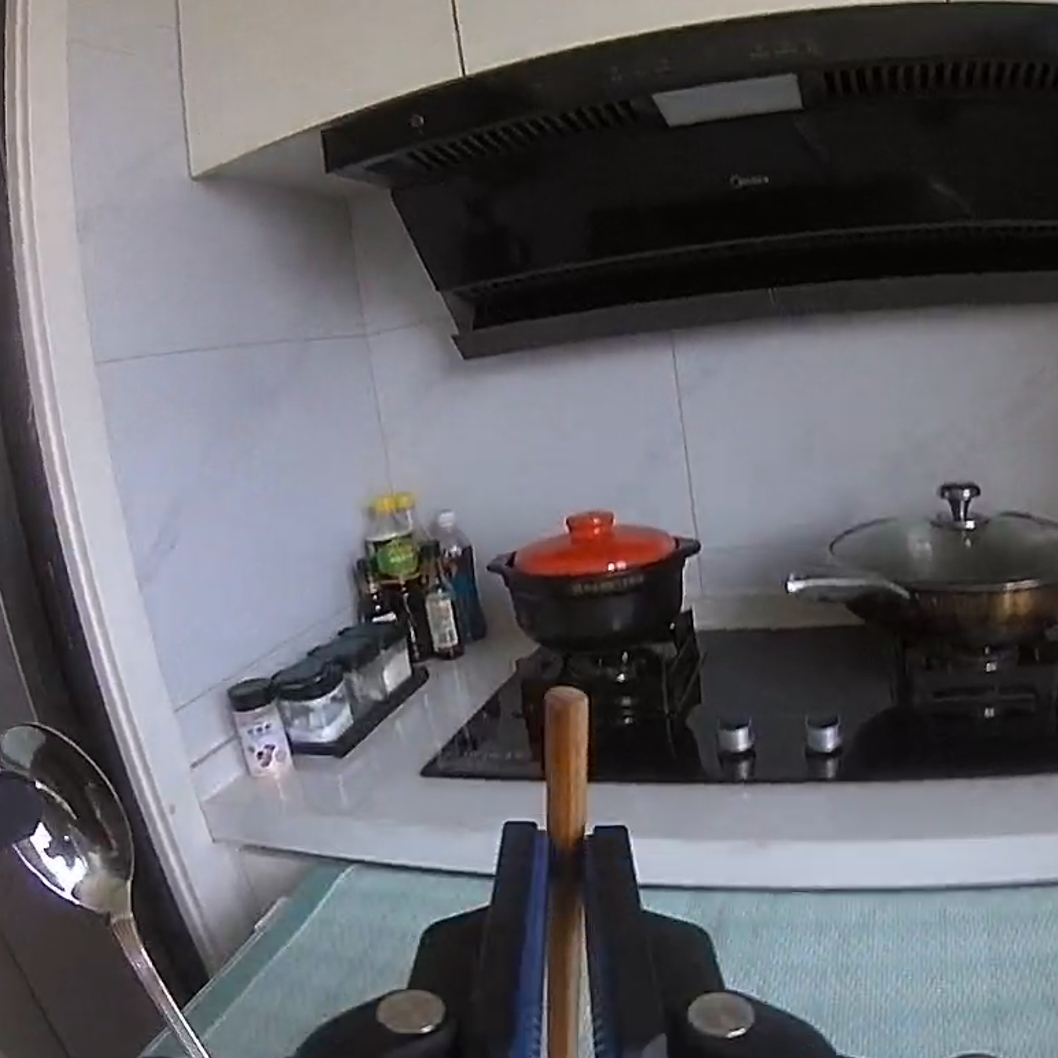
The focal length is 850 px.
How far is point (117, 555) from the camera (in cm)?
79.3
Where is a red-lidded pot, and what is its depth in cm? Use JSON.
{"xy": [599, 585], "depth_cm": 92.2}
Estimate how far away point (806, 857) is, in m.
0.672
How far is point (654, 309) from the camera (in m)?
1.042
